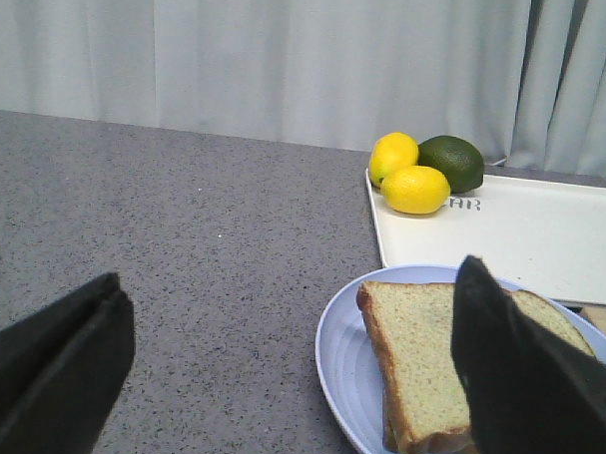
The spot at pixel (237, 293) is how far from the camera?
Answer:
0.418 metres
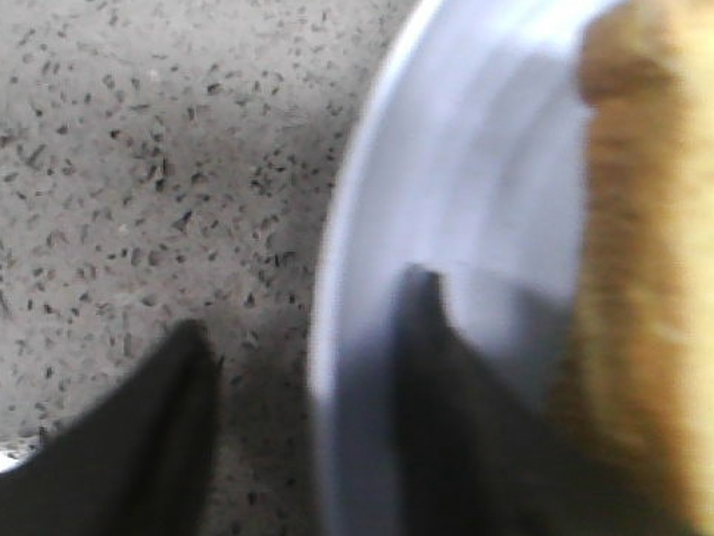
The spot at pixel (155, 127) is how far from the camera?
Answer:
0.137 metres
